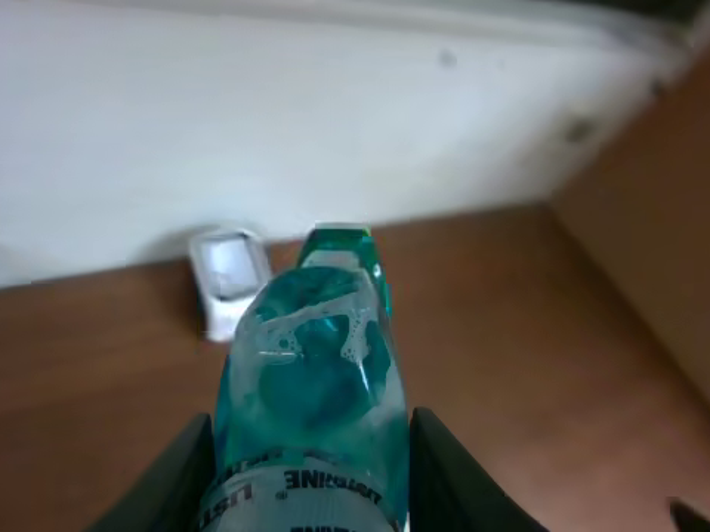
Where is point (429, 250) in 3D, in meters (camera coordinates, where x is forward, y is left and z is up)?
(0.891, -0.134, 0.028)

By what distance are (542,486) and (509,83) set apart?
0.576 meters

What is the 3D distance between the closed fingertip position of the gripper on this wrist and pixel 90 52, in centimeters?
40.6

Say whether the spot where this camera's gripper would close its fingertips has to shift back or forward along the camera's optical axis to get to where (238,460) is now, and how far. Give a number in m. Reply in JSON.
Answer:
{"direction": "back", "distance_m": 0.019}

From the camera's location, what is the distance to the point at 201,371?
589 millimetres

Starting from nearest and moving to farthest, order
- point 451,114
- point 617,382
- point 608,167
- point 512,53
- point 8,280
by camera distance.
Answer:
point 8,280 → point 512,53 → point 451,114 → point 617,382 → point 608,167

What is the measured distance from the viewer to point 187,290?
64.6 cm

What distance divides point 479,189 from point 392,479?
3.066ft

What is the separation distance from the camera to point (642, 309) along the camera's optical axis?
1039 millimetres

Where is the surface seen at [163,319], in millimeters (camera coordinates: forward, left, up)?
(608, 251, -71)

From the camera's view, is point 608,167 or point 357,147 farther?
point 608,167

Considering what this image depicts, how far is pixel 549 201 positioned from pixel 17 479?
1123mm

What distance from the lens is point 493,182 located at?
97.0 centimetres

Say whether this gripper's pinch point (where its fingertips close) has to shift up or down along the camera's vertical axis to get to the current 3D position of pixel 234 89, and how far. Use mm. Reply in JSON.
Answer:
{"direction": "up", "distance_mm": 212}

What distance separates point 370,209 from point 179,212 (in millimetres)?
341

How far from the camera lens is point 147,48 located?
15.58 inches

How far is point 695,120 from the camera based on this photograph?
919 mm

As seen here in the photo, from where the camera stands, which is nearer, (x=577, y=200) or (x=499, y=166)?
(x=499, y=166)

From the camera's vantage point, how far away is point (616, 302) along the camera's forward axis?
1.028 meters

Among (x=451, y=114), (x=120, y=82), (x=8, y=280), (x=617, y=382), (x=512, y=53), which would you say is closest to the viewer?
(x=120, y=82)

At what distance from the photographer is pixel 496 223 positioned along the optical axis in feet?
3.355

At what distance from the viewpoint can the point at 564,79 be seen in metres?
0.765

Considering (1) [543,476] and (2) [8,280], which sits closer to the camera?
(2) [8,280]

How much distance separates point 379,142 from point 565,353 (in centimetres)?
51.2

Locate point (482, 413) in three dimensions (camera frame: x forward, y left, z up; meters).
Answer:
(0.728, -0.188, -0.219)

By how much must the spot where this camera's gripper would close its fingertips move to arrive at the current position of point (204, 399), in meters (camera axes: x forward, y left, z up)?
(0.477, 0.175, -0.129)

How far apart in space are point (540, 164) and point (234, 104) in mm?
713
